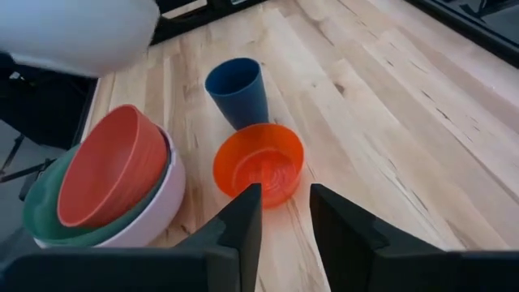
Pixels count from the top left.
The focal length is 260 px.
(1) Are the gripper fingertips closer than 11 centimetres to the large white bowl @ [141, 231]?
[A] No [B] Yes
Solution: [A] No
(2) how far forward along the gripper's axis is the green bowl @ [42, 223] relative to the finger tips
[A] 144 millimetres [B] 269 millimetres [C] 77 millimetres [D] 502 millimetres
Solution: [A] 144 millimetres
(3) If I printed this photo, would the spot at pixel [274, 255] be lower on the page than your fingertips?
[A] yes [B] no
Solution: [A] yes
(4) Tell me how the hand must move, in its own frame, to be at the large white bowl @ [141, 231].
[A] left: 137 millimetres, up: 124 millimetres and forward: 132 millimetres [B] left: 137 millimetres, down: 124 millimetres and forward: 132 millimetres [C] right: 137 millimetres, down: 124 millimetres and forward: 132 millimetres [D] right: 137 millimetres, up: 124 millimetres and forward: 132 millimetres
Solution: [B] left: 137 millimetres, down: 124 millimetres and forward: 132 millimetres
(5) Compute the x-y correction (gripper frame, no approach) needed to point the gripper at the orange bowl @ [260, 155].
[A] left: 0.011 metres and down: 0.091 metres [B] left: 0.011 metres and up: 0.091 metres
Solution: [A] left: 0.011 metres and down: 0.091 metres
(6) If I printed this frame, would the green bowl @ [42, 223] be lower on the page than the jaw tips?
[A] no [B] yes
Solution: [B] yes
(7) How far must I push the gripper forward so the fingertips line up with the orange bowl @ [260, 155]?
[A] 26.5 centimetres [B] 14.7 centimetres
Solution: [A] 26.5 centimetres
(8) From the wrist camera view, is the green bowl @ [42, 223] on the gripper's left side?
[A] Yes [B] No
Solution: [A] Yes
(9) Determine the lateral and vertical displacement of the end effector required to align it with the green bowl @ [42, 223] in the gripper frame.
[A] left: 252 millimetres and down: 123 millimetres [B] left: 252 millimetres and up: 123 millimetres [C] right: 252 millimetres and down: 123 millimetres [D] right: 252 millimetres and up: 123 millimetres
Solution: [A] left: 252 millimetres and down: 123 millimetres
